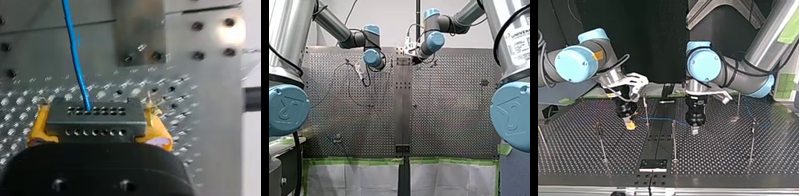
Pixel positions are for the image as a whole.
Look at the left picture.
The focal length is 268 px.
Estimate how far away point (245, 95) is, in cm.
32.0
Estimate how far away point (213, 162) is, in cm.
31.3
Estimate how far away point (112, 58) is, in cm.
30.1
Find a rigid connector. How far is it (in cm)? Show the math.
Pixel: (93, 128)
Endpoints: (47, 120), (145, 120)
Span in pixels = 145 - 47 = 98 px
Physical span ≈ 4.3 cm
Depth = focal length * physical span / span in pixels = 268 * 4.3 / 98 = 11.8 cm
